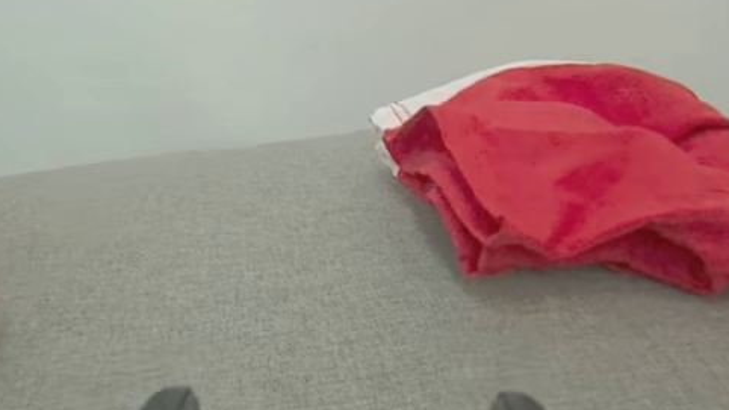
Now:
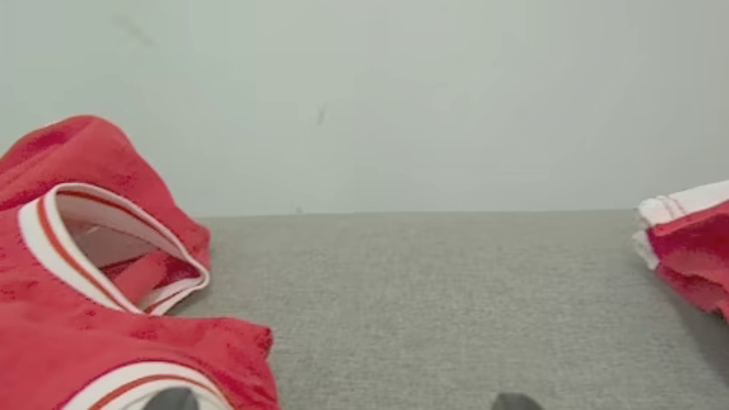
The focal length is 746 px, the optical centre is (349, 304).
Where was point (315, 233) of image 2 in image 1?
[71, 182]
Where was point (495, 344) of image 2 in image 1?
[236, 261]
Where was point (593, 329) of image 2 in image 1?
[332, 235]
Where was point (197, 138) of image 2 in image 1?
out of view
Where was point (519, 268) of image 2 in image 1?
[270, 190]
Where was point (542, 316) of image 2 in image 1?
[285, 231]
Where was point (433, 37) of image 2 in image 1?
out of view
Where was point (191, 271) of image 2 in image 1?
out of view
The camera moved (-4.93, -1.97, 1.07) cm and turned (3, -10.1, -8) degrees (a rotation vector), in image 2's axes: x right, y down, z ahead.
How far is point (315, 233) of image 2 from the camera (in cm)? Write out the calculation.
In image 1: (71, 182)
Lens distortion: small
Without the rotation = (71, 182) rotated by (-3, 10.1, 8) degrees = (230, 200)
Disparity in x = 230 − 315 = -85 px
Pixels from centre = 230 − 349 = -119 px
Depth = (focal length × move right − pixels from centre × move ahead) ÷ disparity = (746 × (-4.93) − (-119) × 1.07) ÷ (-85) = (-3677.78 − (-127.33)) ÷ (-85) = -3550.45 ÷ (-85) = 41.8 cm
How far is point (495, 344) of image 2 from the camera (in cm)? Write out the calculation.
In image 1: (236, 261)
Lens distortion: small
Without the rotation = (236, 261) rotated by (-3, 10.1, 8) degrees = (372, 294)
Disparity in x = 372 − 495 = -123 px
Pixels from centre = 372 − 349 = 23 px
Depth = (focal length × move right − pixels from centre × move ahead) ÷ disparity = (746 × (-4.93) − 23 × 1.07) ÷ (-123) = (-3677.78 − 24.61) ÷ (-123) = -3702.39 ÷ (-123) = 30.1 cm
